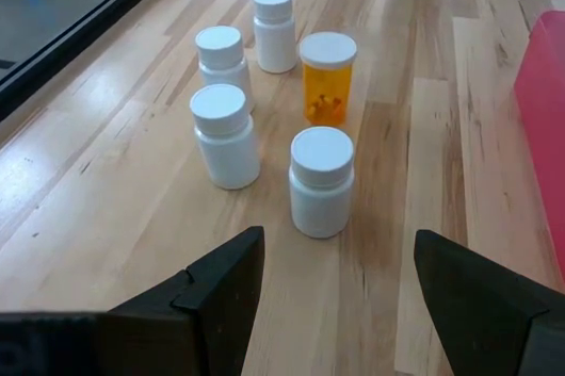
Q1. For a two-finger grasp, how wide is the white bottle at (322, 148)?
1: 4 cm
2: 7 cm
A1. 1: 4 cm

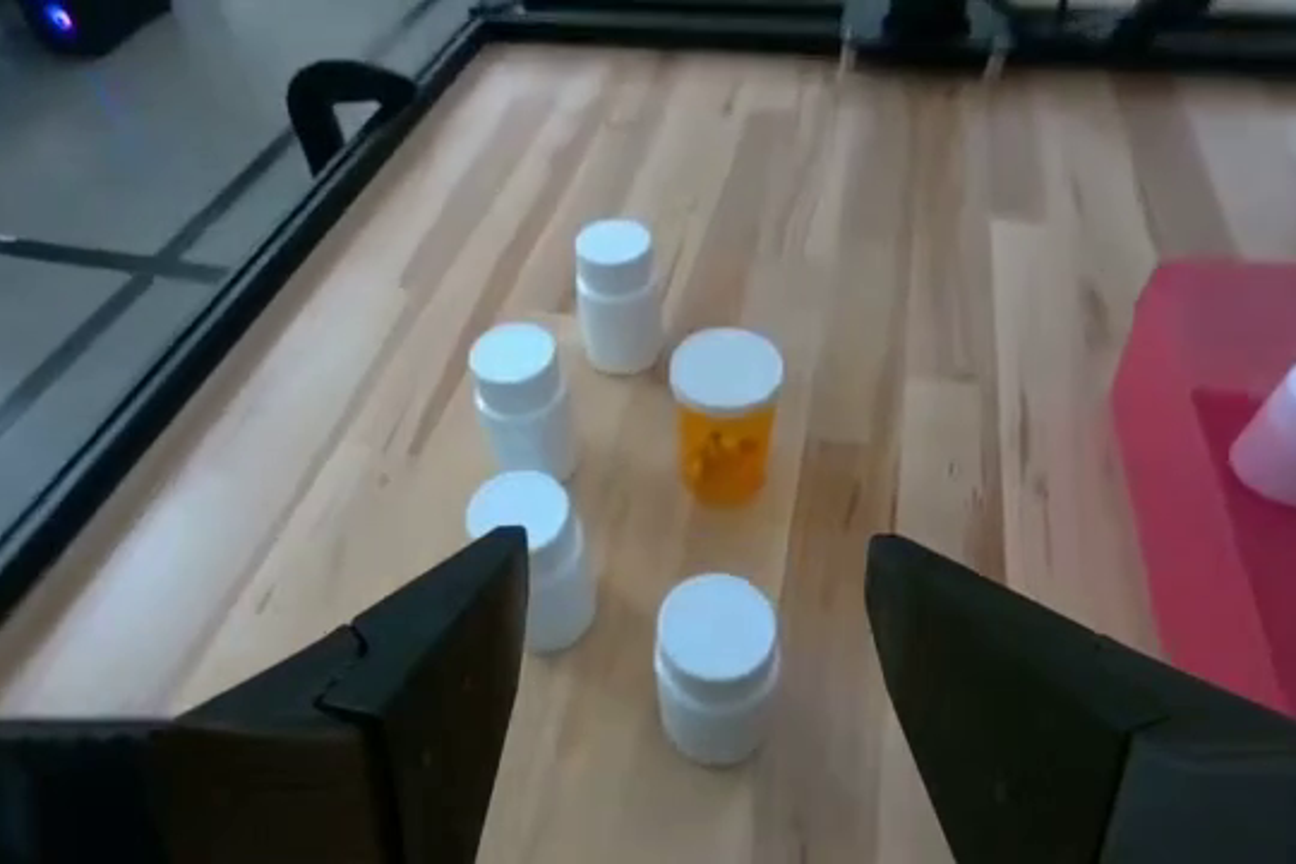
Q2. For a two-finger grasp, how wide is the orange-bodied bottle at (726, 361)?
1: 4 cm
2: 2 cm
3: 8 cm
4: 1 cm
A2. 1: 4 cm

